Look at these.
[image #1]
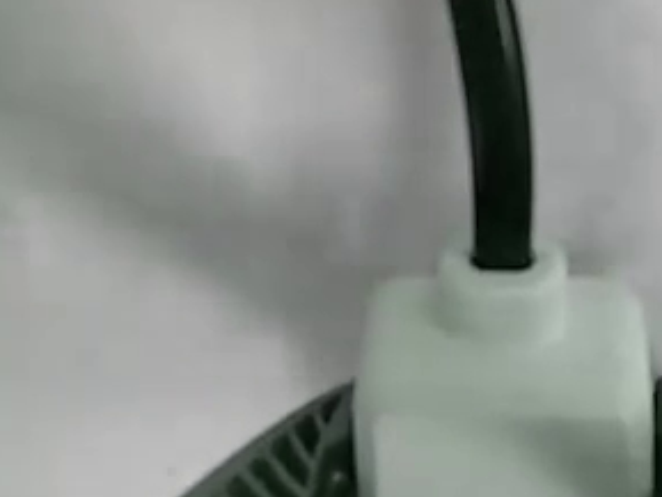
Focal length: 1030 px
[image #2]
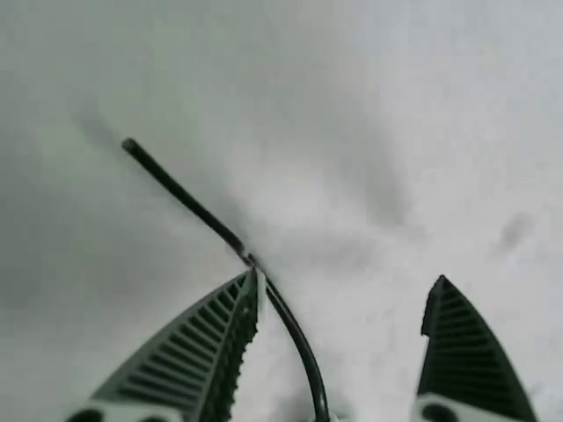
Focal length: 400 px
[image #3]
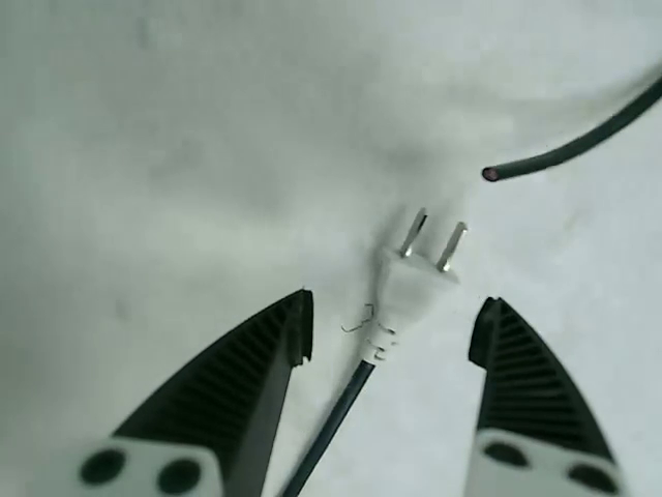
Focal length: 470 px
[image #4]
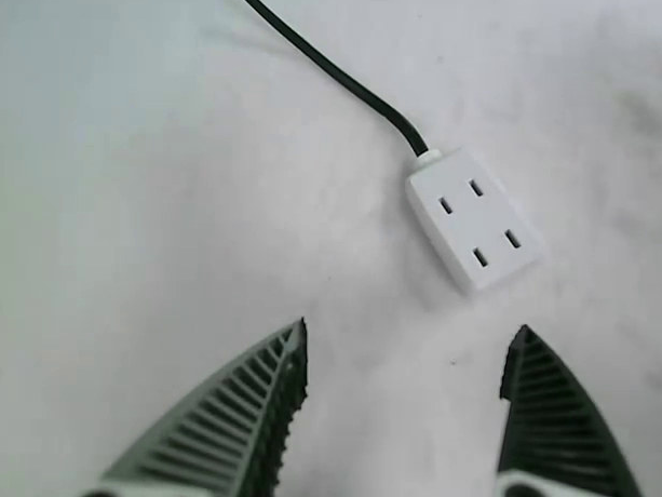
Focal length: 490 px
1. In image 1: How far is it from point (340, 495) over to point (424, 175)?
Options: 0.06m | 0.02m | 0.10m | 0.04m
0.04m
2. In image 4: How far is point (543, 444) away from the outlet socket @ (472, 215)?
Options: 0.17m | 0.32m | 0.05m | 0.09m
0.09m
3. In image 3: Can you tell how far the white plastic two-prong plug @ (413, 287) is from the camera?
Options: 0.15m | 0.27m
0.15m
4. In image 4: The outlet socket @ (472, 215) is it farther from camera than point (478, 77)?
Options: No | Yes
No
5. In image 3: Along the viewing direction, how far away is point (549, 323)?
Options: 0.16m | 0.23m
0.16m
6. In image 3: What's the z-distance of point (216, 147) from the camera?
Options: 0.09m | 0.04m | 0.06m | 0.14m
0.14m
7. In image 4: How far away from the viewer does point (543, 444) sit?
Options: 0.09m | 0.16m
0.09m
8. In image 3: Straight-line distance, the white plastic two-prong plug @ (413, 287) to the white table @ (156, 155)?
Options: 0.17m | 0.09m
0.09m
